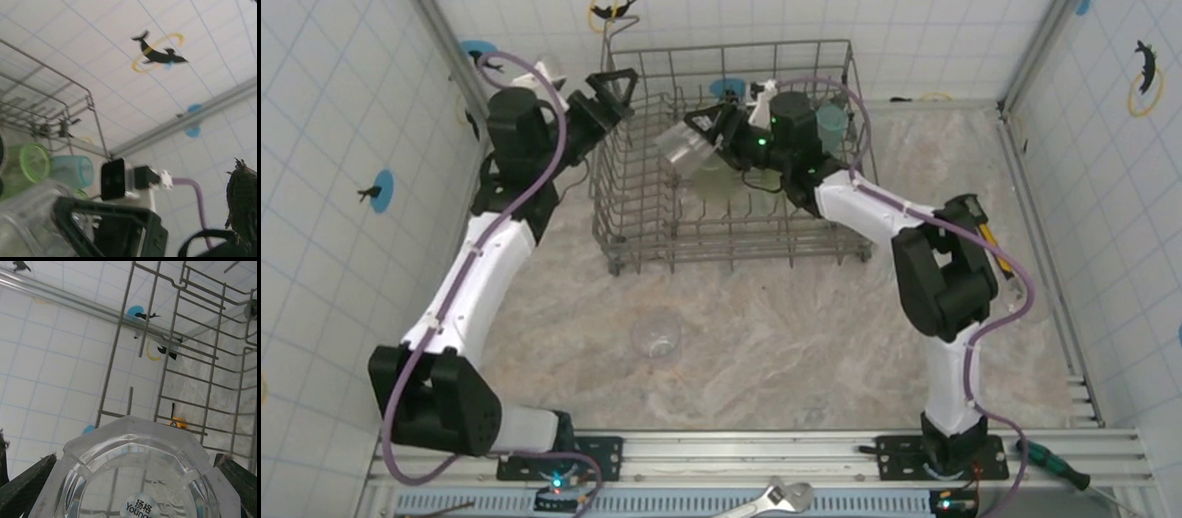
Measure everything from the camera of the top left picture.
fingertip plane to the teal cup near (72,171) = 30 centimeters
end effector lateral offset to the green cup near (32,161) = left: 9 centimeters
the green cup near (32,161) forward separation from fingertips along the gripper's axis = 26 centimeters
